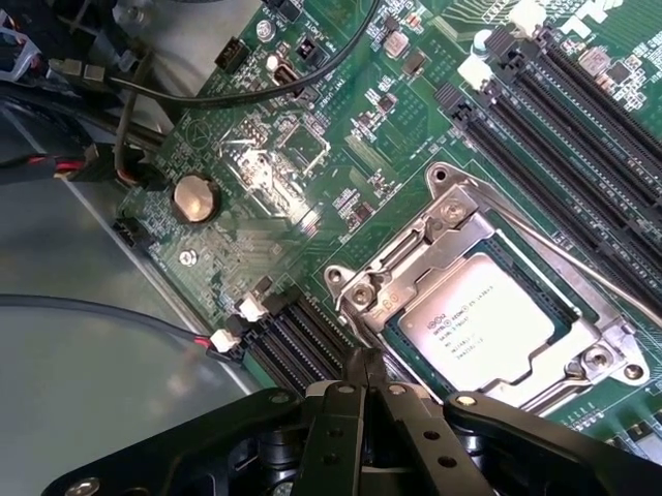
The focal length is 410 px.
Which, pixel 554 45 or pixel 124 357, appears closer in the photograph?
pixel 554 45

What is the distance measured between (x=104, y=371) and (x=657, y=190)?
0.626ft

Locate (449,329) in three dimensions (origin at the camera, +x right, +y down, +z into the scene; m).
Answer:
(0.043, 0.028, 0.148)

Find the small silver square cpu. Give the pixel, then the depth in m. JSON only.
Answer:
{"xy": [491, 321], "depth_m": 0.143}

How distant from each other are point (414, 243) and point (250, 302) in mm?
67

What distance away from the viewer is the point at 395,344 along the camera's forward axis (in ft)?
0.524

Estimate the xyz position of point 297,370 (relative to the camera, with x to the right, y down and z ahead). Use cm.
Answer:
(-1.4, 5.1, 17.5)

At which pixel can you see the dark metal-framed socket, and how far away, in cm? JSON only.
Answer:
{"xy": [455, 219], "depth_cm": 14.3}

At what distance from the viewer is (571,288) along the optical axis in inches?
5.43

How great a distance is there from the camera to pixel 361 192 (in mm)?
158

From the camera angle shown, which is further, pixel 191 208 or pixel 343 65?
pixel 191 208

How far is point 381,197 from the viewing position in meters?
0.156

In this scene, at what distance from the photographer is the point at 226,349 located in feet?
0.549

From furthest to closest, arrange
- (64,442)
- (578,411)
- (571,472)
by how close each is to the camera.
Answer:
(578,411) > (64,442) > (571,472)

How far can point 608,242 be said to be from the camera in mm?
132

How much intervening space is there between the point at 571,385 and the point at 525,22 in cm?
11.9

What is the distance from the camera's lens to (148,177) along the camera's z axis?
0.563 ft

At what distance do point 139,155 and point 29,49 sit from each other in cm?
6.9

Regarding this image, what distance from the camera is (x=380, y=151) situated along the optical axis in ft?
0.503
